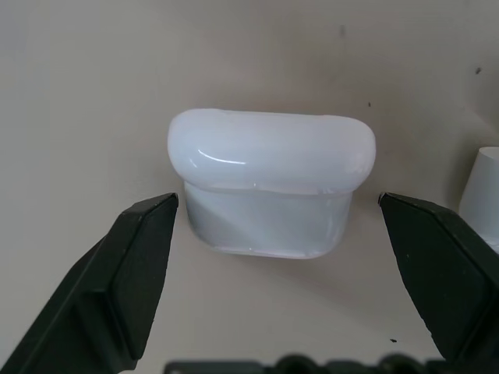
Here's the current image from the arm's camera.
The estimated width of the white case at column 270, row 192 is forty-four millimetres.
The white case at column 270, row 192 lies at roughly seventy-eight millimetres from the camera.
